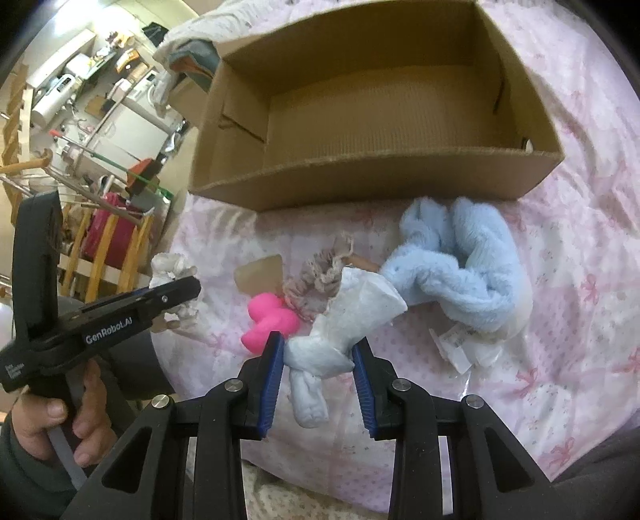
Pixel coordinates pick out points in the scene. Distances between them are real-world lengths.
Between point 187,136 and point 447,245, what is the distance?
244.6cm

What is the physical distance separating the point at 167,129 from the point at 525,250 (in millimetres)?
3036

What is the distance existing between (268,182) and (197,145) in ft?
0.306

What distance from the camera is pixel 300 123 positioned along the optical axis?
25.4 cm

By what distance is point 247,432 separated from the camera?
61 mm

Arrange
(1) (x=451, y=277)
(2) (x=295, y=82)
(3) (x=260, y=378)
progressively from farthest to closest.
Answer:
1. (2) (x=295, y=82)
2. (1) (x=451, y=277)
3. (3) (x=260, y=378)

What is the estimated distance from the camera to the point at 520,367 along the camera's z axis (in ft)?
0.375

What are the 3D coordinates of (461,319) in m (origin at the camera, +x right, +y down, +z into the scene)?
(0.073, 0.021, 0.109)

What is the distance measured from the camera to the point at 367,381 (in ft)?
0.258

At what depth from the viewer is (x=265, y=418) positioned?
0.217 ft

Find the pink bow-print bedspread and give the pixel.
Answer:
[580, 280]

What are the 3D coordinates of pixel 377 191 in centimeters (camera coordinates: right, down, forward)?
(4.6, -6.8, 18.0)

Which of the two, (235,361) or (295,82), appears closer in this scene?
(235,361)

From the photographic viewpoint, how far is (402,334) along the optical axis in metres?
0.165

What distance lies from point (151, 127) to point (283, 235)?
2844mm

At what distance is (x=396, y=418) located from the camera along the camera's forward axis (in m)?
0.065

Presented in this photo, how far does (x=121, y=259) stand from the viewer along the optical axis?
1.253 meters

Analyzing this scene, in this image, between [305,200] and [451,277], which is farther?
[305,200]
